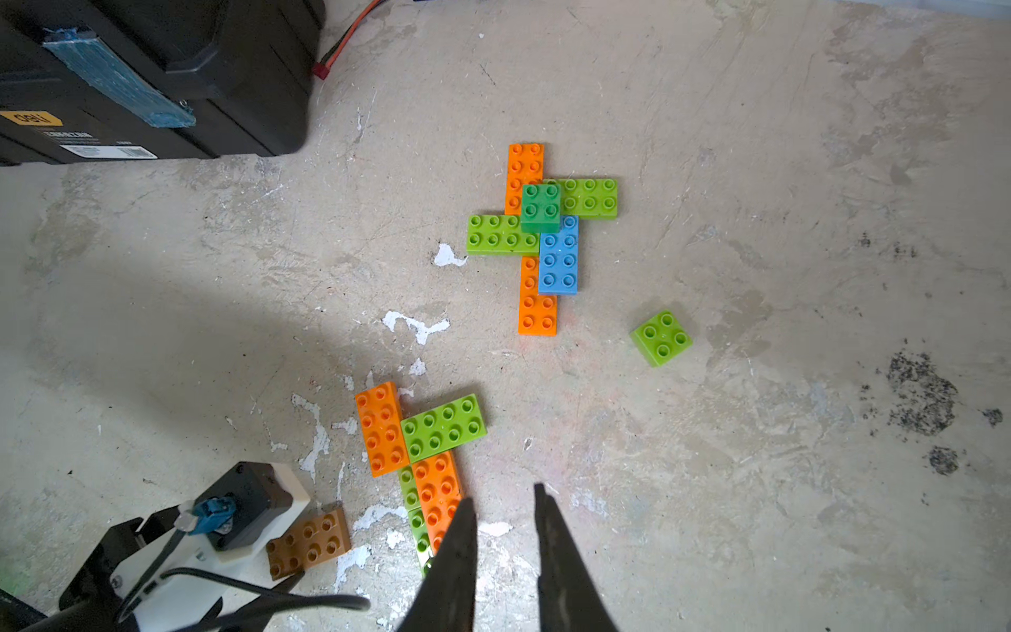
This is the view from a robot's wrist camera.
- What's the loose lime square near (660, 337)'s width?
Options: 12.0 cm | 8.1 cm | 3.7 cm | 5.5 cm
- 3.7 cm
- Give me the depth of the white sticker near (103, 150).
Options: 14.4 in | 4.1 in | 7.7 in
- 14.4 in
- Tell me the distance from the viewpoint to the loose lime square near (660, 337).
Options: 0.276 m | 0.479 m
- 0.276 m
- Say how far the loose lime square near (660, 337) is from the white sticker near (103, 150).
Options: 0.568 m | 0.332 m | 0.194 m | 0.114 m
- 0.568 m
